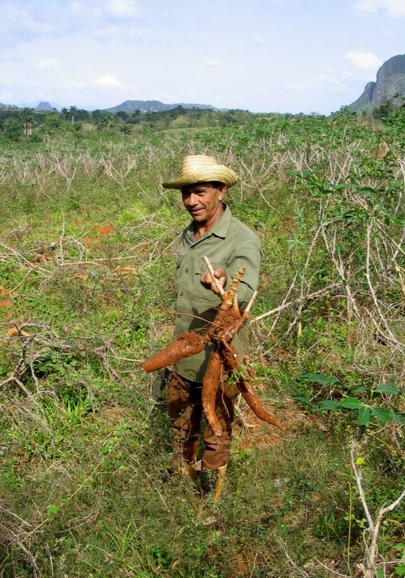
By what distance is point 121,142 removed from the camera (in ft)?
68.2

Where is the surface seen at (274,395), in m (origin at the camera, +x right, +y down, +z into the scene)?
(0.49, 0.73, 3.27)

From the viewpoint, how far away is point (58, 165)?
12617 millimetres

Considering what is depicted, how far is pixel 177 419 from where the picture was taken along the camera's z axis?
2404mm

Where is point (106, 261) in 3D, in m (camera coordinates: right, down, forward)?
(-1.07, -0.31, 5.32)

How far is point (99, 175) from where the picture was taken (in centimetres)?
1258

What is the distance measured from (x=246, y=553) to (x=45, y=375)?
202 cm

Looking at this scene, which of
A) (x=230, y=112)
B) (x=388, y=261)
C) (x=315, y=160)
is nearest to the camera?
(x=388, y=261)

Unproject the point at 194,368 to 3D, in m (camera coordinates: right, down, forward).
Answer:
(-0.04, 0.38, 2.25)

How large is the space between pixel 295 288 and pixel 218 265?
1.81m

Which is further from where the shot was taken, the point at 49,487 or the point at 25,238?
the point at 25,238

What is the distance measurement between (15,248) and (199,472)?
15.8 ft

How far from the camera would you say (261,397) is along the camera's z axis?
10.7ft

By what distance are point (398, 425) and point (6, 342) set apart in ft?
9.52

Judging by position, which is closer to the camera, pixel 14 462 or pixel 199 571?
pixel 199 571

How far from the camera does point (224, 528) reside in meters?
2.02

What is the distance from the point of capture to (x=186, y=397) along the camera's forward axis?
2.36 m

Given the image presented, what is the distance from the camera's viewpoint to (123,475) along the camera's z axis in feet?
8.09

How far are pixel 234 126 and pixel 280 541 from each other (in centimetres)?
1305

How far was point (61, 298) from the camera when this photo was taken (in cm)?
472

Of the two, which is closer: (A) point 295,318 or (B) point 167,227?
(A) point 295,318

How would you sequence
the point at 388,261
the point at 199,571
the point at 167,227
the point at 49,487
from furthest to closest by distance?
the point at 167,227 > the point at 388,261 > the point at 49,487 > the point at 199,571

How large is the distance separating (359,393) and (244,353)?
111cm
